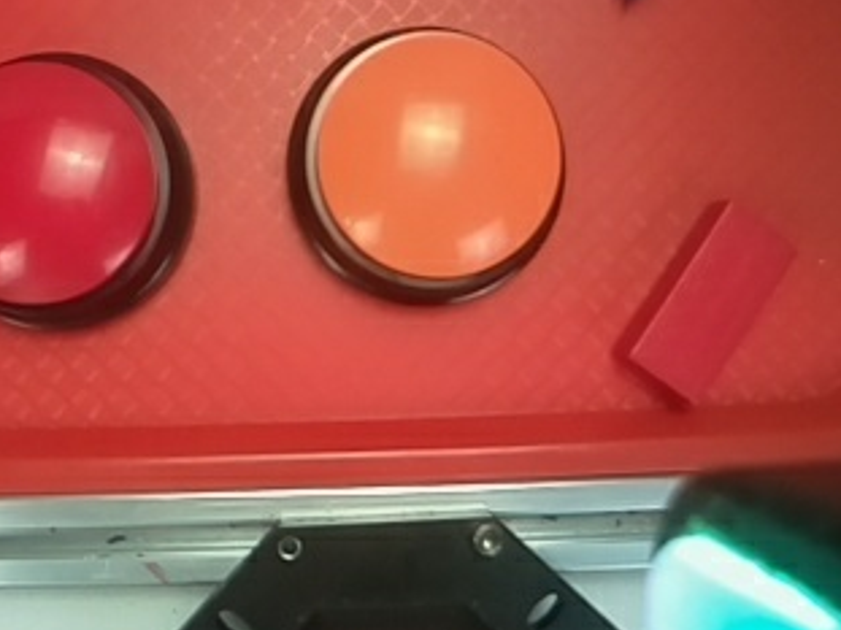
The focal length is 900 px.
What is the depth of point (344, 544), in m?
0.273
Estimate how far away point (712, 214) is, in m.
0.287
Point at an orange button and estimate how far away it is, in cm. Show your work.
Pixel: (428, 158)
Endpoints: (434, 31), (434, 298)
Size in the image = 298 - 31 = 267 px
True size ≈ 7.9 cm
Depth = focal length * true size / size in the image = 900 * 7.9 / 267 = 26.6 cm
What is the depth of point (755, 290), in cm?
28.4
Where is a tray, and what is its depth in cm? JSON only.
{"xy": [233, 366], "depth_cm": 29.2}
